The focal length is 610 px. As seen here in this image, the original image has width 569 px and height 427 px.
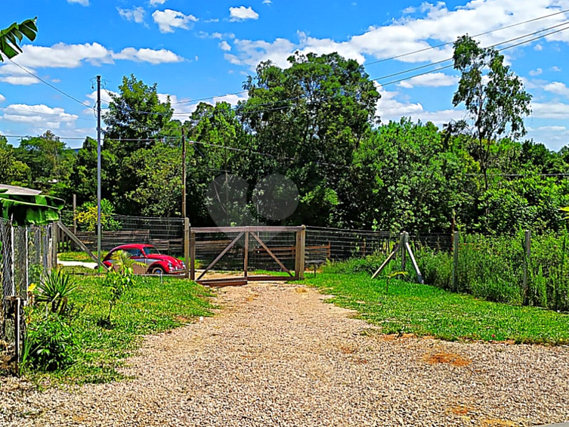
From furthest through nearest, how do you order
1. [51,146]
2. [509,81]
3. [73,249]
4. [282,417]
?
[51,146] → [509,81] → [73,249] → [282,417]

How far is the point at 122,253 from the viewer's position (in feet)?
35.1

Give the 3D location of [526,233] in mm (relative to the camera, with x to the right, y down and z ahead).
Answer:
(5196, 422, 13374)

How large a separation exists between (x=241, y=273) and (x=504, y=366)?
13253mm

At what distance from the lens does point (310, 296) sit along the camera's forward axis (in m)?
14.4

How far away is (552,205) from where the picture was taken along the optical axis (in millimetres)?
26229

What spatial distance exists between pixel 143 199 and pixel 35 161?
91.0ft

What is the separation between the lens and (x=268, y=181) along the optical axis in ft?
92.7

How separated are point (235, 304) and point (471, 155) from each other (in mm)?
25248

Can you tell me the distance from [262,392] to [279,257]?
13.3m

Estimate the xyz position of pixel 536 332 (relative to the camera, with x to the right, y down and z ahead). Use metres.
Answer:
(3.56, 1.69, 8.81)

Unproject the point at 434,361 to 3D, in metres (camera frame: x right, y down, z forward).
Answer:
(1.68, 1.66, 6.92)

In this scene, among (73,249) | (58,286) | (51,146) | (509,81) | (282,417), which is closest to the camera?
(282,417)

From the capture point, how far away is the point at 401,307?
11.9 m

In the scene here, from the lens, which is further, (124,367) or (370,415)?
(124,367)

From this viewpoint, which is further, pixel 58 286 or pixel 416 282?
pixel 416 282

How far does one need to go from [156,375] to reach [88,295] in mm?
5384

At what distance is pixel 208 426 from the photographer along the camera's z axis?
4608mm

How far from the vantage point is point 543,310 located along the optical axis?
40.3ft

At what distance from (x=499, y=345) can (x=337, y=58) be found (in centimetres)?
2106

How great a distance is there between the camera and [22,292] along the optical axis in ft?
26.1

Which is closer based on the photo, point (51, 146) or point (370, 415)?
point (370, 415)

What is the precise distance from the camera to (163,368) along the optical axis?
639cm
